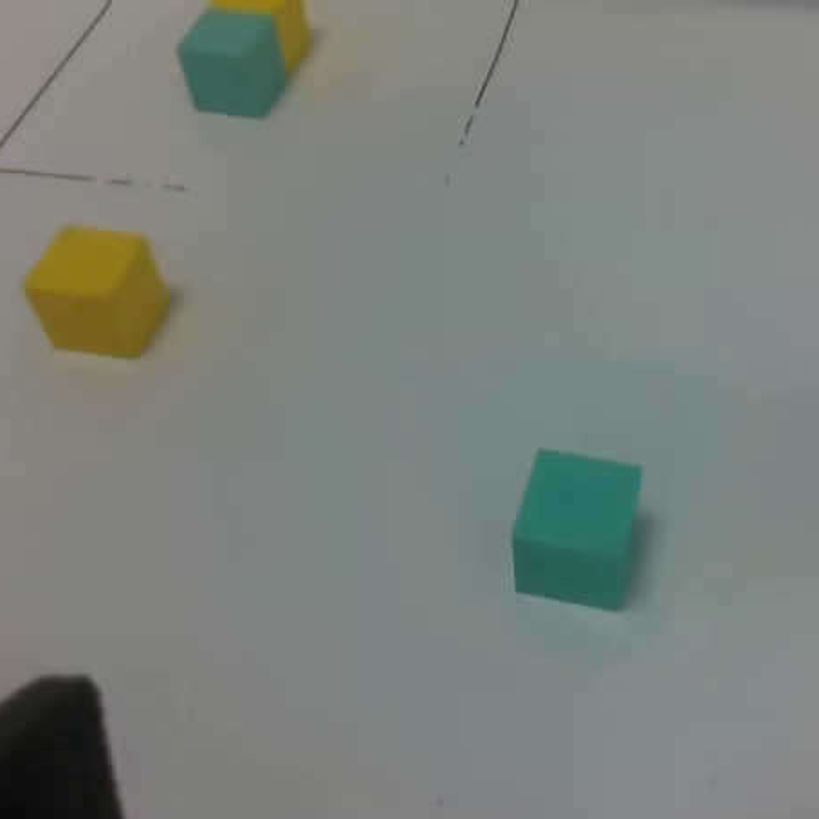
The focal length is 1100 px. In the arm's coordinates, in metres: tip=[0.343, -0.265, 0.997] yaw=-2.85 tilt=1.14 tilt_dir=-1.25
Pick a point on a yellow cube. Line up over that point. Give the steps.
Yellow cube: at (96, 293)
Where the gripper would land: below the picture
Error right in the picture ≈ -0.188 m
Error up in the picture ≈ 0.312 m
Picture right, in the arm's axes = (cos(yaw), sin(yaw)) = (cos(-2.85), sin(-2.85)) = (-0.958, -0.287)
Picture up, in the arm's axes = (-sin(yaw), cos(yaw)) = (0.287, -0.958)
Move = error right · picture right + error up · picture up = -0.188 · (-0.958, -0.287) + 0.312 · (0.287, -0.958) = (0.270, -0.245) m
Goal = tip + move = (0.343, -0.265) + (0.270, -0.245) = (0.613, -0.510) m
Length of the move = √(0.270² + (-0.245)²) = 0.365 m
Lined up to begin with (within 0.02 m)? 0.365 ≥ 0.02, so no
